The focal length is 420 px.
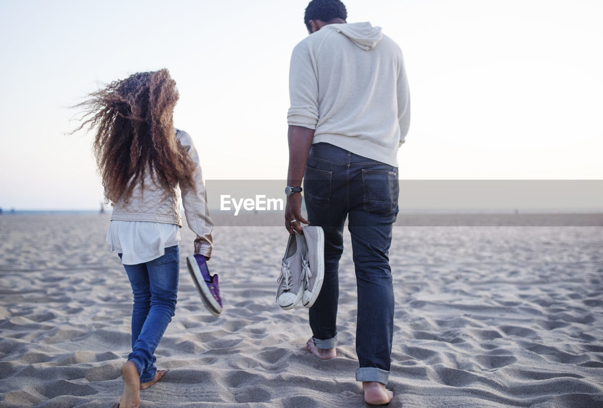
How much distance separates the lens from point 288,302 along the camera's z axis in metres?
1.98

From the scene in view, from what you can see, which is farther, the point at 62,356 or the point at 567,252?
the point at 567,252

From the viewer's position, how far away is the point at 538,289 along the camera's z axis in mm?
4391

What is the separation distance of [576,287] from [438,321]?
2.02m

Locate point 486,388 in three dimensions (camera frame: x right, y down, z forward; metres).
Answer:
(0.90, 0.90, 2.05)

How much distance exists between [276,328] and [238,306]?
79 cm

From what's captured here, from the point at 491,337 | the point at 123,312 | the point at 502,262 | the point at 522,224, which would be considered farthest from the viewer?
the point at 522,224

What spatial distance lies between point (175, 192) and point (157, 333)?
0.69 meters

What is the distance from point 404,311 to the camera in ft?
12.1

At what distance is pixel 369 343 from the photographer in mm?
1944

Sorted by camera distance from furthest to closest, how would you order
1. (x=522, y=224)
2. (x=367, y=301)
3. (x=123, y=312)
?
(x=522, y=224) > (x=123, y=312) > (x=367, y=301)

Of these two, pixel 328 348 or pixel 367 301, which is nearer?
pixel 367 301

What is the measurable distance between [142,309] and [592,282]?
181 inches

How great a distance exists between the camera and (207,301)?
2.03m

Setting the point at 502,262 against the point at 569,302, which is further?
the point at 502,262

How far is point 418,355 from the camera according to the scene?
2631mm

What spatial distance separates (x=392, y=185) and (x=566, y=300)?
2.85 metres

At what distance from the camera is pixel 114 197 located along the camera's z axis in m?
2.06

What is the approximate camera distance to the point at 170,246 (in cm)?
209

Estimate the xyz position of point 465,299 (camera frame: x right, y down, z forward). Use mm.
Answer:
(1580, 916, 4076)

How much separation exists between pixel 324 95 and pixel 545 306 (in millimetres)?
2940

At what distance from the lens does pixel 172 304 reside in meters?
2.09

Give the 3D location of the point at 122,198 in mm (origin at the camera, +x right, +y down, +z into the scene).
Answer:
(-883, -26, 2066)
